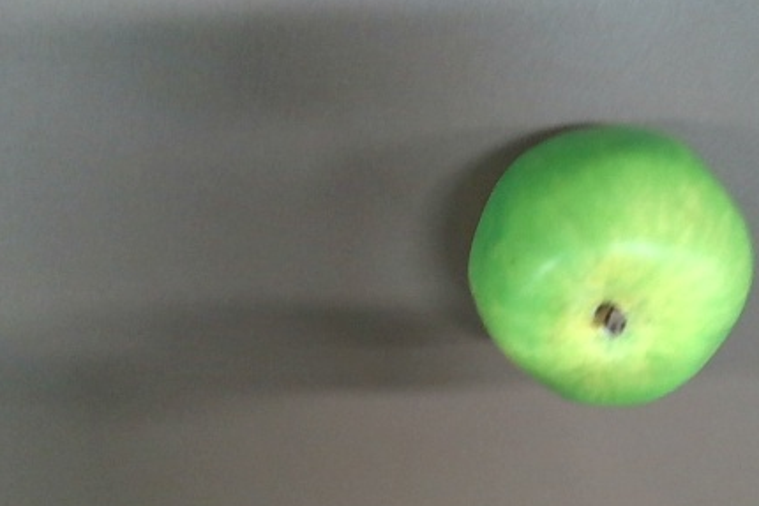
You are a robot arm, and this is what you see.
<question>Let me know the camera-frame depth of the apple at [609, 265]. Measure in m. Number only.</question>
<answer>0.171</answer>
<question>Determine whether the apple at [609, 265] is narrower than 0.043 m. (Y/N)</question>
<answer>N</answer>
